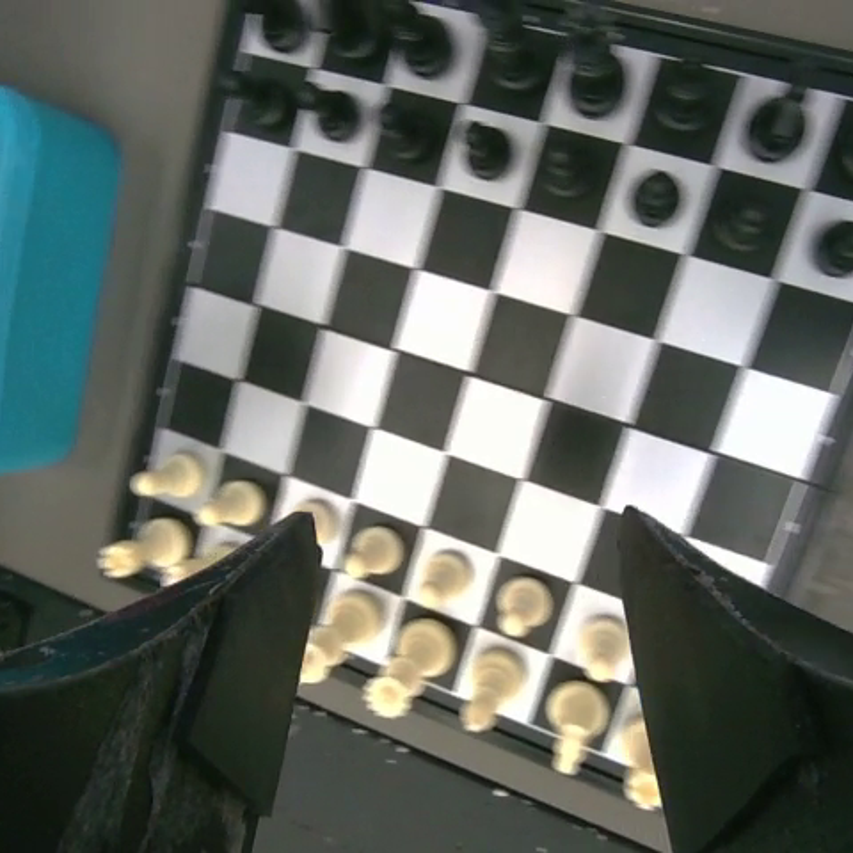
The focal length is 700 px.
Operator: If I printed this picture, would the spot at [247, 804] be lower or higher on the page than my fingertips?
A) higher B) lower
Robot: B)
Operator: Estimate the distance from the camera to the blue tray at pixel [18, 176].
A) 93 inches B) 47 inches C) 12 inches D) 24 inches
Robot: C)
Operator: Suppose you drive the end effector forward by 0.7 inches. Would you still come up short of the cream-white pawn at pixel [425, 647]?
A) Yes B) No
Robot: A)
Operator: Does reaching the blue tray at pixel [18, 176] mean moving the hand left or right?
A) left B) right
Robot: A)
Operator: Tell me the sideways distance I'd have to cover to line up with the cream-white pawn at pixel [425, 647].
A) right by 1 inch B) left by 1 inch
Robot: B)
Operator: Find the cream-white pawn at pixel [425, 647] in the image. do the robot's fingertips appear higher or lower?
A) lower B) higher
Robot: B)
